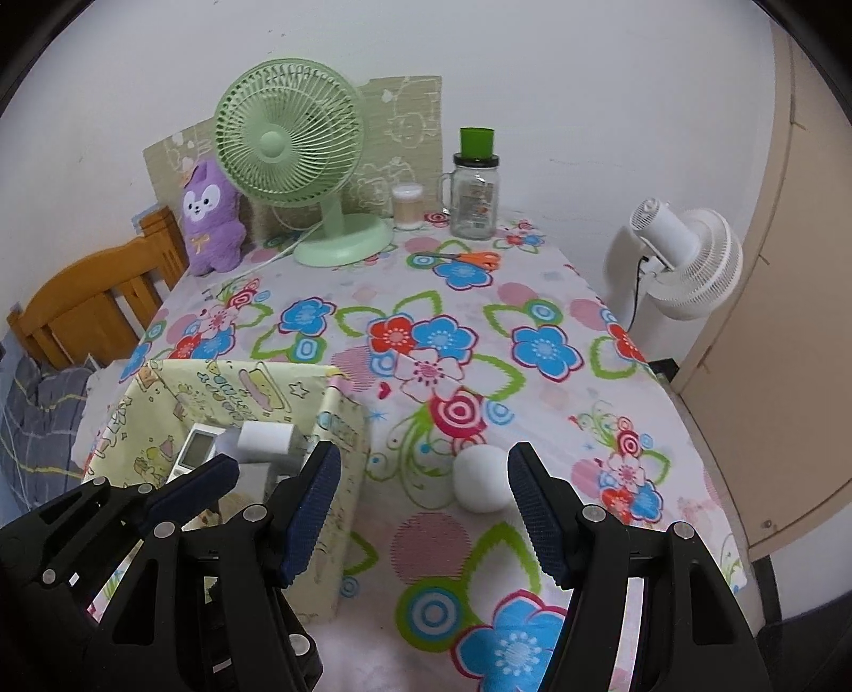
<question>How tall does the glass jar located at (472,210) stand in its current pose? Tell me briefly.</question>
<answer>It stands 0.126 meters high.</answer>
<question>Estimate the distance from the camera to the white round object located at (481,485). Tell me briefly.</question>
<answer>It's 0.225 meters away.</answer>
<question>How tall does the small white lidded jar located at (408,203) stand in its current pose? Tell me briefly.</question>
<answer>Its top is 0.073 meters up.</answer>
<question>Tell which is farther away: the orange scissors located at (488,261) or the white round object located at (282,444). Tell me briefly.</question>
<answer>The orange scissors are more distant.</answer>
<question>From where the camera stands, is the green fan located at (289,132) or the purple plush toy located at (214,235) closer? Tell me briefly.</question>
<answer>Pretty sure it's the green fan.</answer>
